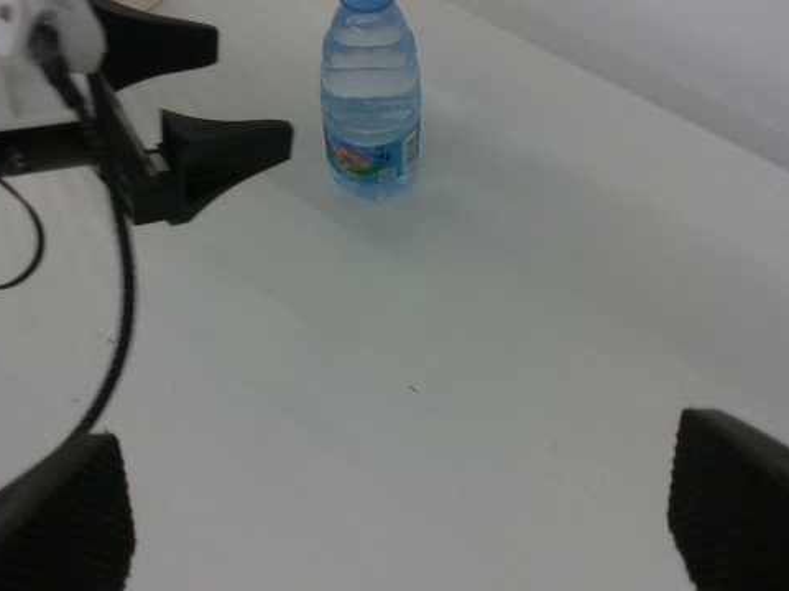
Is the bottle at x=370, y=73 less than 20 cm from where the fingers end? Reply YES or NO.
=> NO.
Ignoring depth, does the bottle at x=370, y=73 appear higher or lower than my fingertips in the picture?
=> Higher.
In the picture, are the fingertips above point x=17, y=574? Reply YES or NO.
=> YES.
